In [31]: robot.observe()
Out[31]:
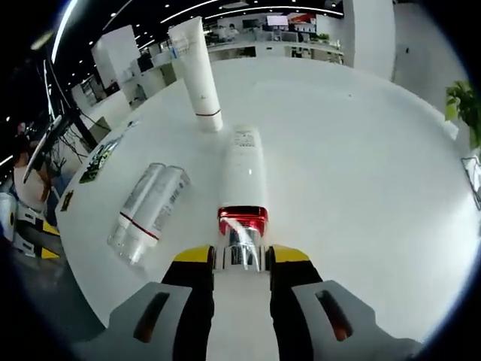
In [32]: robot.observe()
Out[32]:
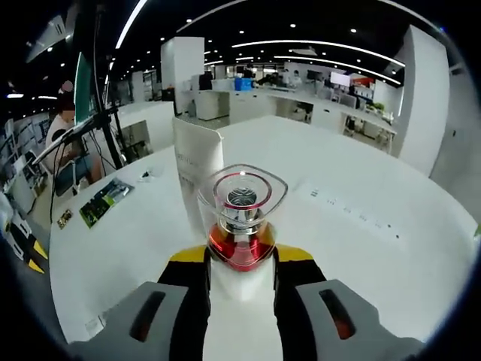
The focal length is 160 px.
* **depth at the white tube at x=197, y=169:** 9.9 centimeters
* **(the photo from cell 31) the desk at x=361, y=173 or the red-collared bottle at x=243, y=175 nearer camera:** the red-collared bottle
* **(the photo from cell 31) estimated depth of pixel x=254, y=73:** 47.1 centimeters
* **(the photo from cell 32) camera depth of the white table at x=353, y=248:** 19.7 centimeters
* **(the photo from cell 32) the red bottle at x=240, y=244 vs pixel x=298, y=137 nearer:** the red bottle at x=240, y=244
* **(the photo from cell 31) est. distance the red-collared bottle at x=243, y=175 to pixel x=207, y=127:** 15.7 centimeters
